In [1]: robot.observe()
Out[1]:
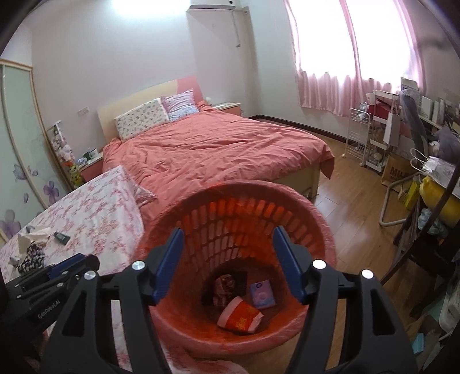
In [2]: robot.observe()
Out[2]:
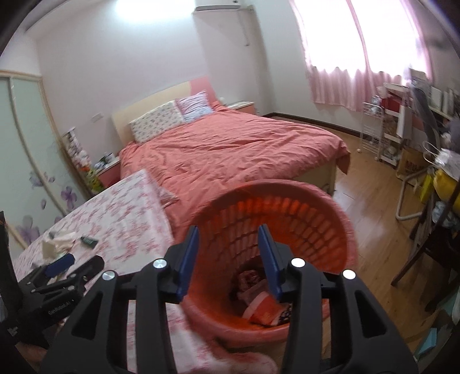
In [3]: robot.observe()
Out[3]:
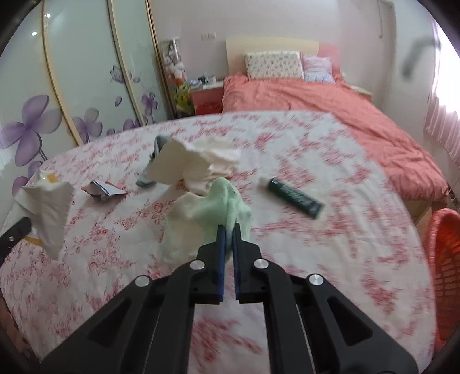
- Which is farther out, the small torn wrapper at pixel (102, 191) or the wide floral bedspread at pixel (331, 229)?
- The small torn wrapper
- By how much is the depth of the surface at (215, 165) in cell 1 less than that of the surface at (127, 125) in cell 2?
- 43.3 inches
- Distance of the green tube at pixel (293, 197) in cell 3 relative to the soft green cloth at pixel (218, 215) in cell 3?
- ~4.0 inches
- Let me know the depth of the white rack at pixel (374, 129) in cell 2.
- ~58.5 inches
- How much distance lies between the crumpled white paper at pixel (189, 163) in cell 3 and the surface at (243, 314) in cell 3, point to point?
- ~6.1 inches
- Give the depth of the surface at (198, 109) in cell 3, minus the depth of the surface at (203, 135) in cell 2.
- 14.7 inches
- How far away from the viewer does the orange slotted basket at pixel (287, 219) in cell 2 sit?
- ~14.0 inches
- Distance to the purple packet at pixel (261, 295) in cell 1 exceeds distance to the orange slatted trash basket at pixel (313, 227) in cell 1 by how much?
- ~5.6 inches
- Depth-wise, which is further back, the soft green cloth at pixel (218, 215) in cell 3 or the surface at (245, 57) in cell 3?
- The surface at (245, 57) in cell 3
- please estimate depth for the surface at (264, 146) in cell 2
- ~39.9 inches
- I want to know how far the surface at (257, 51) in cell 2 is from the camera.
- ~96.0 inches
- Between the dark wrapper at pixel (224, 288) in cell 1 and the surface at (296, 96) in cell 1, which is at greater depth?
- The surface at (296, 96) in cell 1
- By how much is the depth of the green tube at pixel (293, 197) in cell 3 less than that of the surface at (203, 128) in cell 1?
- 55.0 inches
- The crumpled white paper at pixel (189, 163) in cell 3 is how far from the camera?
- ~7.2 inches
